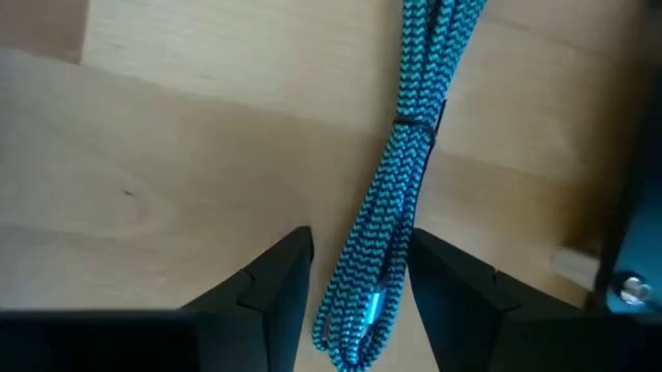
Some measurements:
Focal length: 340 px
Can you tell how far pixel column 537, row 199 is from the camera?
0.12 metres or so.
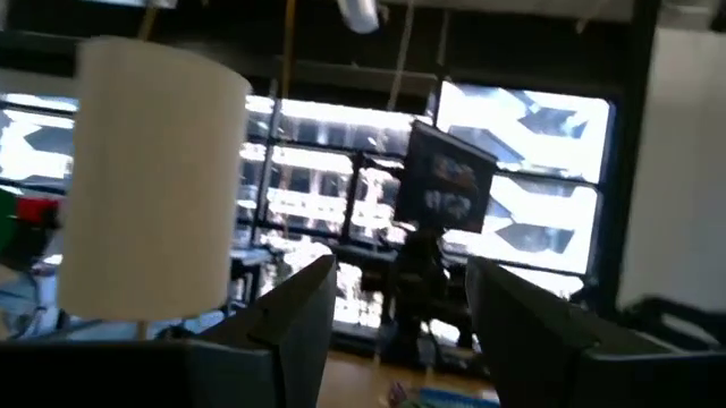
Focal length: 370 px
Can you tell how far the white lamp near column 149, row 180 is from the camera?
0.33 metres or so.
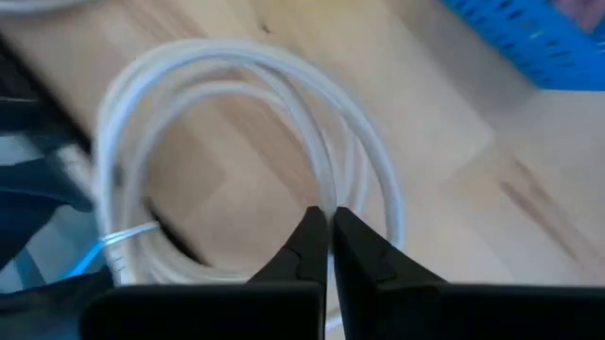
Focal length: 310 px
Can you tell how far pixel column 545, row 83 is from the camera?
0.17 metres or so.
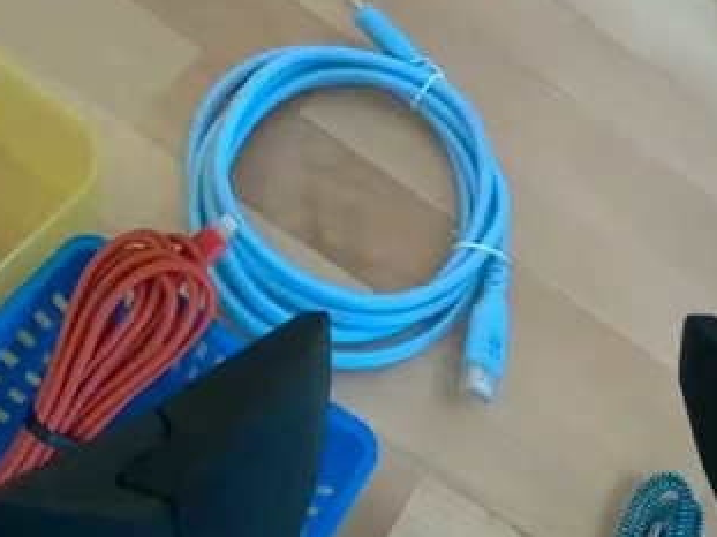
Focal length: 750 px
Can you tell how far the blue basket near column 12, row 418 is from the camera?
0.23 metres or so.
